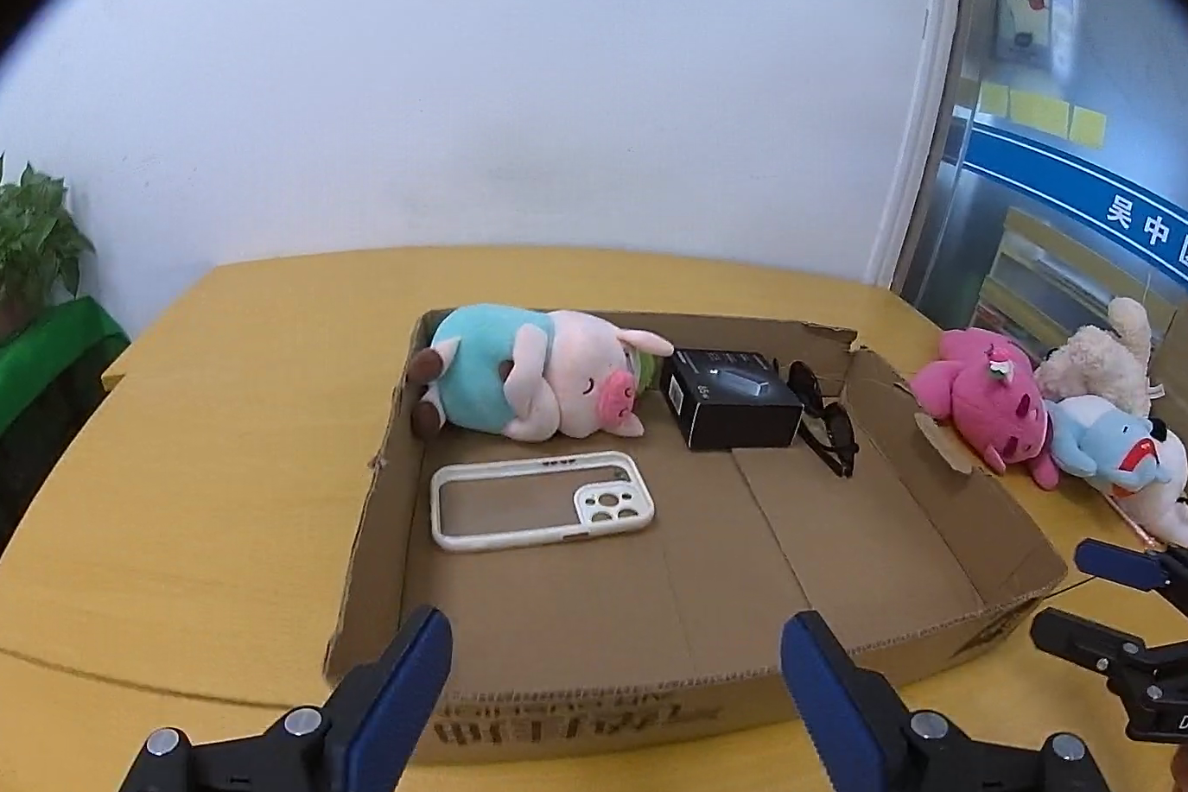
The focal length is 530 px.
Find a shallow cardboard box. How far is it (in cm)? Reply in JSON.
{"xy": [633, 640], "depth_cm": 29.8}
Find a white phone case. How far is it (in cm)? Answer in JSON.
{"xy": [508, 503], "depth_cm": 36.7}
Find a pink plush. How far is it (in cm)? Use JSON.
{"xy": [979, 387], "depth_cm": 50.0}
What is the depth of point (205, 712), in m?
0.21
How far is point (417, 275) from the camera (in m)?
0.70
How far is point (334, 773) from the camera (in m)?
0.06
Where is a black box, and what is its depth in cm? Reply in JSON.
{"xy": [729, 398], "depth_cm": 42.9}
